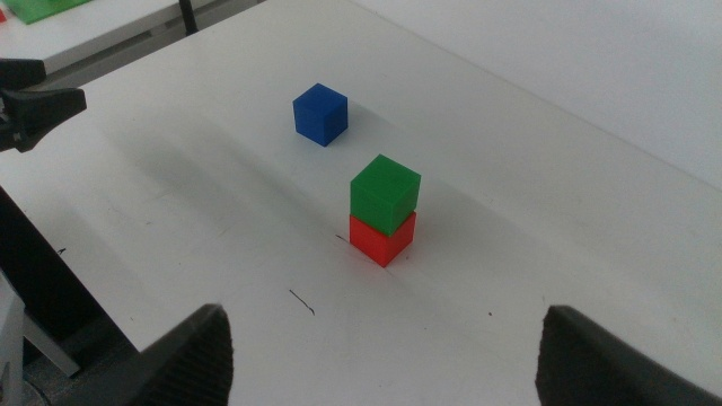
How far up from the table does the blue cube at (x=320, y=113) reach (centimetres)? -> 5.5
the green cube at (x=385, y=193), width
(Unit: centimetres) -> 6.4
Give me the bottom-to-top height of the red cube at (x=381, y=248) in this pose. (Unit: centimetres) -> 4.5
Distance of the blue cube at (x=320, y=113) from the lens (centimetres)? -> 62.6
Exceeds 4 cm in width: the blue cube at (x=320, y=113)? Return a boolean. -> True
